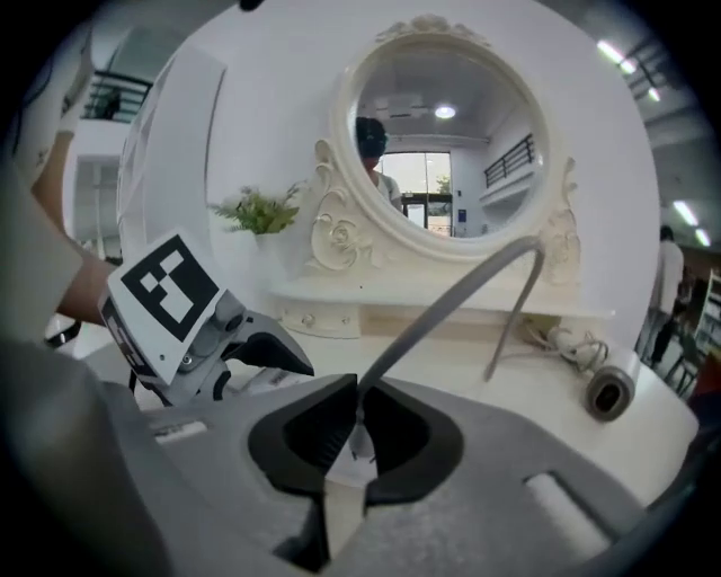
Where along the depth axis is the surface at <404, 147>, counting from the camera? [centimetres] 406.0 cm
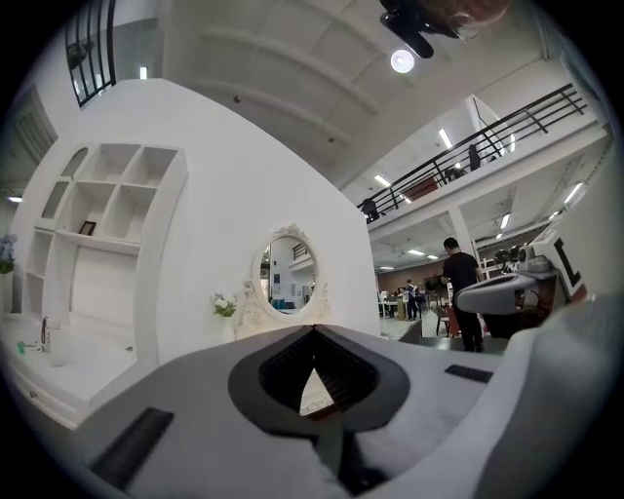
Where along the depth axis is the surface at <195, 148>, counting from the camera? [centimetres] 86.2 cm
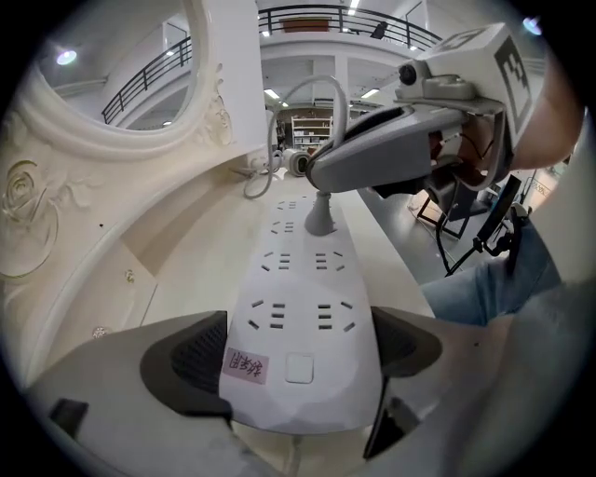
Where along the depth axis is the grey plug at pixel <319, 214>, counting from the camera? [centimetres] 12.6 cm
